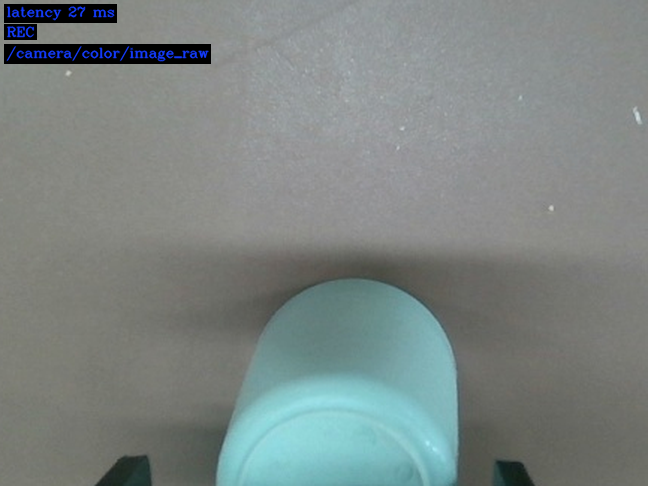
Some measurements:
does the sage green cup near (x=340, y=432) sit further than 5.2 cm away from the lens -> Yes
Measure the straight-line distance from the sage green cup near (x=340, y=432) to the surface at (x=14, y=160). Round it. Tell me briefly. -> roughly 16 cm
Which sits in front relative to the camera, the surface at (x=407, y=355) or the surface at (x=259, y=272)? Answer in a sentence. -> Pretty sure it's the surface at (x=407, y=355).
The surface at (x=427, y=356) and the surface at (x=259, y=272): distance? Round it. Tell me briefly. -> About 7 cm.
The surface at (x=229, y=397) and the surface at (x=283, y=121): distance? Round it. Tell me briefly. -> approx 10 cm
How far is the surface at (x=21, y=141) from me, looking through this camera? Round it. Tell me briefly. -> Looks like 21 cm.
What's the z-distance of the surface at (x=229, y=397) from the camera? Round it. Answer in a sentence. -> The depth is 22 cm.
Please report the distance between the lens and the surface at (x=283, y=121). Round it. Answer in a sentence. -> It's about 20 cm away.
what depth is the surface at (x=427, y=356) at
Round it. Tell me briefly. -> Estimated at 17 cm.
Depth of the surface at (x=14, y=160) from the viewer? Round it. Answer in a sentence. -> The depth is 22 cm.
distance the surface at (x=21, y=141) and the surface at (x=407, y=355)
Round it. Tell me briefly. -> About 16 cm, straight-line.
